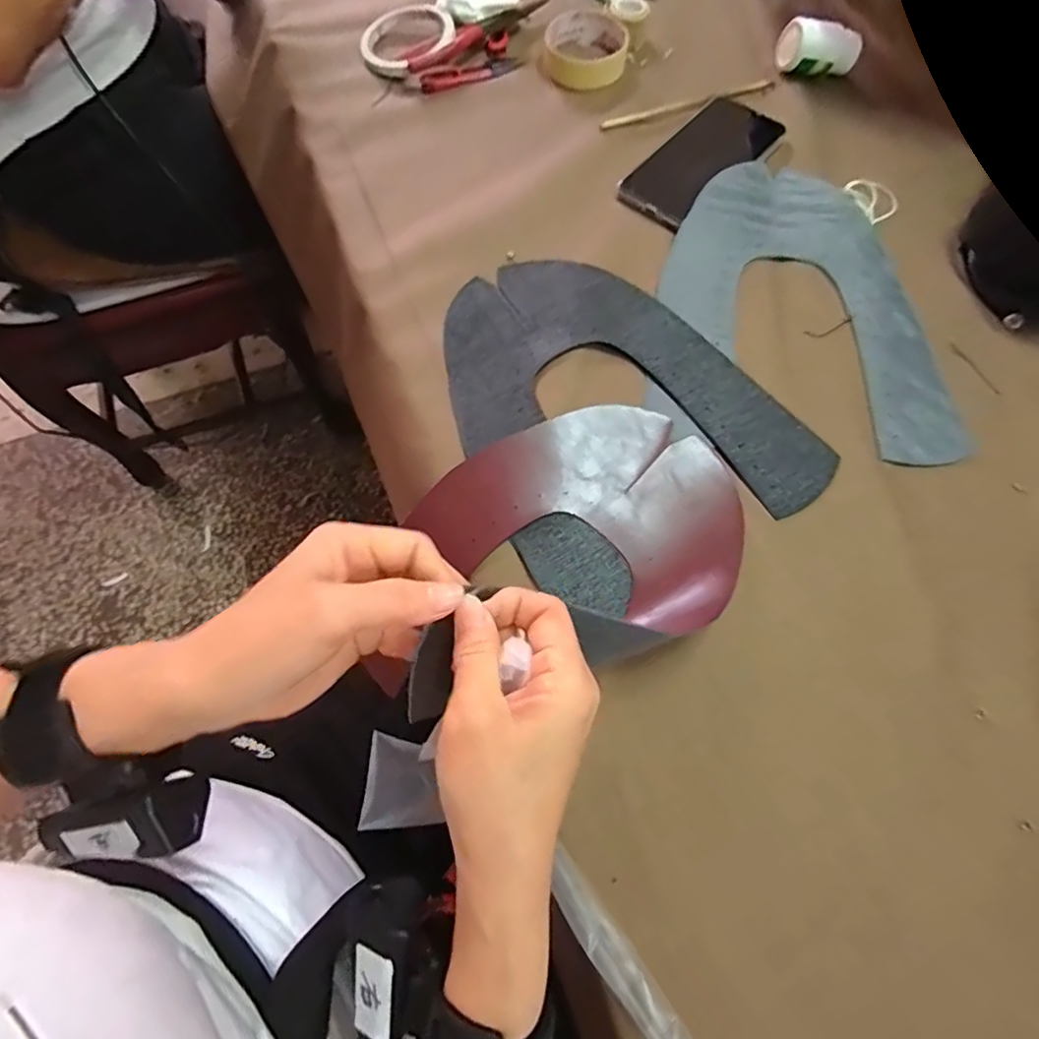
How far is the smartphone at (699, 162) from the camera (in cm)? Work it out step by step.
Edges: (640, 213), (756, 111)
True size across the view: about 13.4 cm
Size in pixels = sqrt((756 - 640)^2 + (213 - 111)^2) = 154 px
Focal length: about 570 px
Distance = focal length * true size / size in pixels = 570 * 13.4 / 154 = 49.6 cm
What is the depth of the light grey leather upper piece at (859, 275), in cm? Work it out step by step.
Edges: (668, 252), (971, 451)
True size across the view: about 28.0 cm
Size in pixels = sqrt((971 - 668)^2 + (451 - 252)^2) = 363 px
Distance = focal length * true size / size in pixels = 570 * 28.0 / 363 = 44.0 cm
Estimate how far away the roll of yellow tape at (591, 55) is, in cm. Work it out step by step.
Edges: (543, 49), (628, 49)
True size across the view: about 8.2 cm
Size in pixels = 628 - 543 = 85 px
Distance = focal length * true size / size in pixels = 570 * 8.2 / 85 = 55.0 cm
